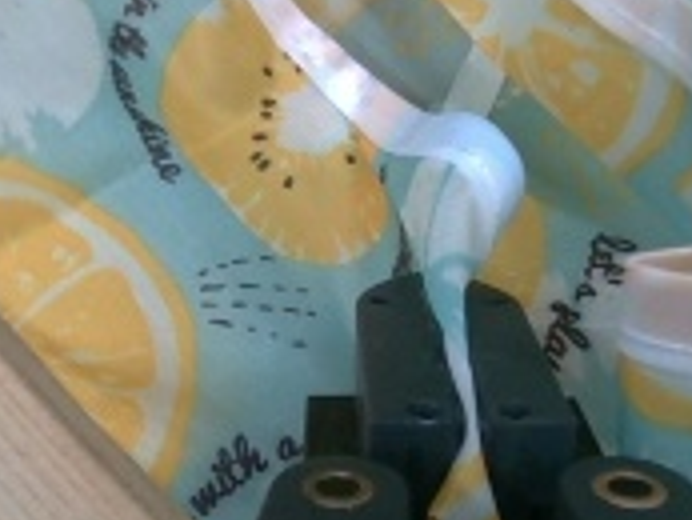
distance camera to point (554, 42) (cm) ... 14
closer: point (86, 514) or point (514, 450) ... point (514, 450)
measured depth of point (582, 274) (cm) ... 12
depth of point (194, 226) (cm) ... 13
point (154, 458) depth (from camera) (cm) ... 11
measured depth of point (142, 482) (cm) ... 12
